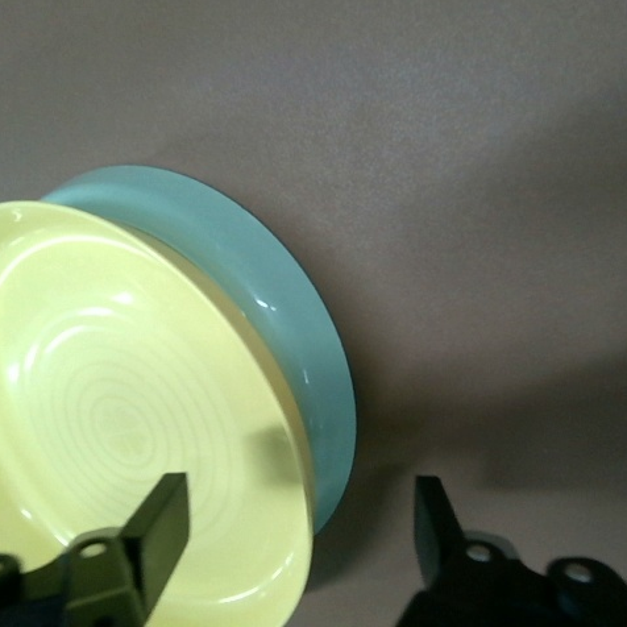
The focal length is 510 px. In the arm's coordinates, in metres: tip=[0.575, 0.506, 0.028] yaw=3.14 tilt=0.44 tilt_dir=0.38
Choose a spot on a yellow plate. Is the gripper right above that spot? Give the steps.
Yellow plate: at (99, 405)
Where the gripper would land: (322, 476)
Offset right in the image ≈ -0.098 m
Offset up in the image ≈ 0.011 m
Image right, in the arm's axes = (cos(yaw), sin(yaw)) = (cos(3.14), sin(3.14)) = (-1.000, 0.002)
Image up, in the arm's axes = (-sin(yaw), cos(yaw)) = (-0.002, -1.000)
Move = offset right · image right + offset up · image up = -0.098 · (-1.000, 0.002) + 0.011 · (-0.002, -1.000) = (0.098, -0.011) m
Goal = tip + move = (0.575, 0.506) + (0.098, -0.011) = (0.673, 0.495) m
Distance to move = √(0.098² + (-0.011)²) = 0.099 m
Lined up (within 0.02 m)? 0.099 ≥ 0.02, so no
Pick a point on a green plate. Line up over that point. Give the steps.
Green plate: at (297, 324)
Where the gripper would land: (322, 476)
Offset right in the image ≈ -0.010 m
Offset up in the image ≈ 0.052 m
Image right, in the arm's axes = (cos(yaw), sin(yaw)) = (cos(3.14), sin(3.14)) = (-1.000, 0.002)
Image up, in the arm's axes = (-sin(yaw), cos(yaw)) = (-0.002, -1.000)
Move = offset right · image right + offset up · image up = -0.010 · (-1.000, 0.002) + 0.052 · (-0.002, -1.000) = (0.010, -0.052) m
Goal = tip + move = (0.575, 0.506) + (0.010, -0.052) = (0.585, 0.454) m
Distance to move = √(0.010² + (-0.052)²) = 0.053 m
Lined up before the move (within 0.02 m)? 0.053 ≥ 0.02, so no
